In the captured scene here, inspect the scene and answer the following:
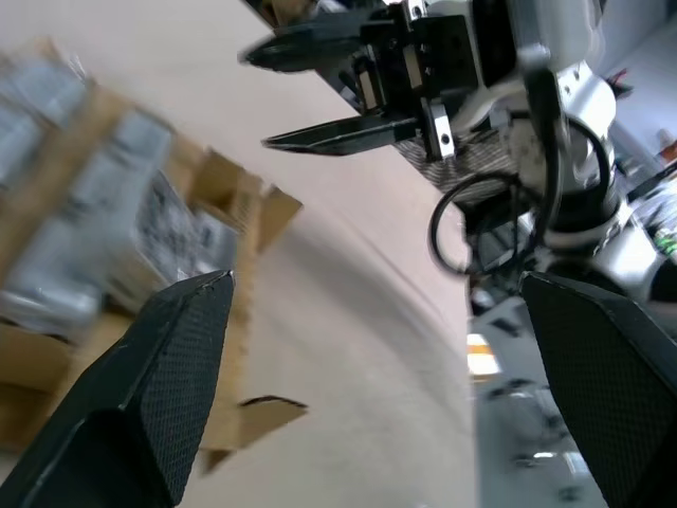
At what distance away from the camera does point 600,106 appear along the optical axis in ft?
0.824

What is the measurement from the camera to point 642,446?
0.061m

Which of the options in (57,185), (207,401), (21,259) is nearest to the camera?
(207,401)

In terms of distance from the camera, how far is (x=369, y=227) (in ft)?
1.496

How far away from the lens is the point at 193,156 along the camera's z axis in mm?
241

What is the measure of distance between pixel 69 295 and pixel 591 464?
14.4cm

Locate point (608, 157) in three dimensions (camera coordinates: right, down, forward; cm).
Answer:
(16.9, -6.2, 26.0)

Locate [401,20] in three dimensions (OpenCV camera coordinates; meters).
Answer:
(0.030, -0.113, 0.199)

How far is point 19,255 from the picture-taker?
0.140 m

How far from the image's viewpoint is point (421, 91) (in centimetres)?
20.5

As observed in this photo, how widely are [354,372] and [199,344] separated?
23.0 centimetres

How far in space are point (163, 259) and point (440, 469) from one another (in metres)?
0.236

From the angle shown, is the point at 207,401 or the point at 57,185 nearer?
the point at 207,401

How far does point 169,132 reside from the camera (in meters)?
0.219

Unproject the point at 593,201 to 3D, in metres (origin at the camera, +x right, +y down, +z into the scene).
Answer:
(0.174, -0.037, 0.283)

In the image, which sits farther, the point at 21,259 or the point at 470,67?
the point at 470,67

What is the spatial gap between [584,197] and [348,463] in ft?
0.758

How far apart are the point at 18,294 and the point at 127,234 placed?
4.3 cm

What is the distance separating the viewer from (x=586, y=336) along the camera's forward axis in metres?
0.076

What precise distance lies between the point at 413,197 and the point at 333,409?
39.8cm

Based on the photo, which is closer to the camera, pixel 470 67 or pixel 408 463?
pixel 470 67

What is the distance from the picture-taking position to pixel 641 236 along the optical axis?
31.6 centimetres

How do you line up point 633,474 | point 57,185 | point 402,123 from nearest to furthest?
point 633,474 → point 57,185 → point 402,123
